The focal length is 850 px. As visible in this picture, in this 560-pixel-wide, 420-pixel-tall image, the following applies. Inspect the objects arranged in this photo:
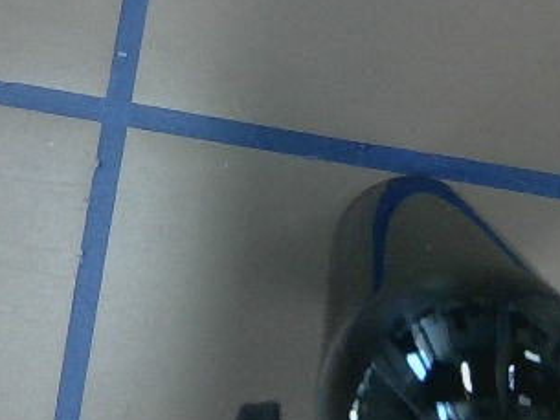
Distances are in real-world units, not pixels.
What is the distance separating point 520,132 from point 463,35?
46mm

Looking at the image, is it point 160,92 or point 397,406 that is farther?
point 160,92

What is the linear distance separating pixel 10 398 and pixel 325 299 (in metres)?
0.135

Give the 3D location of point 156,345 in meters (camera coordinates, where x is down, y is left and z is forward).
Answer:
(0.055, 0.050, 0.364)

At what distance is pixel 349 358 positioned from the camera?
0.631 feet

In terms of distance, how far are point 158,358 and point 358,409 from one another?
190mm

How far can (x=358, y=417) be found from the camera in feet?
0.614

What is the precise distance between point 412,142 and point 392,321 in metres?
0.164

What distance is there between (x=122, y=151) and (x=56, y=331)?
0.259ft

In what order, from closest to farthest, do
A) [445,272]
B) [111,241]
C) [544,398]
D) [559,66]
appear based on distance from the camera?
1. [544,398]
2. [445,272]
3. [559,66]
4. [111,241]

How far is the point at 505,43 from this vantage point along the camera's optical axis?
13.10 inches

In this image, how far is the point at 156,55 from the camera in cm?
34.2

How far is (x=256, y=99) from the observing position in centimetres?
34.3

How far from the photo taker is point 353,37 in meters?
0.336

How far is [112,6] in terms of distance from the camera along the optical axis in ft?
1.116

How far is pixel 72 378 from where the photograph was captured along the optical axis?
0.368 meters

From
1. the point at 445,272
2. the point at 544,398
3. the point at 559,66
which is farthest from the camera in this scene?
the point at 559,66

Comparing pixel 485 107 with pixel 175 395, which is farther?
pixel 175 395

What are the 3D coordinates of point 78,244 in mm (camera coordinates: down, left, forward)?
(13, 81, 358)

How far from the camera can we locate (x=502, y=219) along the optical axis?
0.345 meters

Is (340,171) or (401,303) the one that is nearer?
(401,303)

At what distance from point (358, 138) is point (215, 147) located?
5.8 centimetres

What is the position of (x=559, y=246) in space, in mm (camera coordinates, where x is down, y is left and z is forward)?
(16, -116, 346)
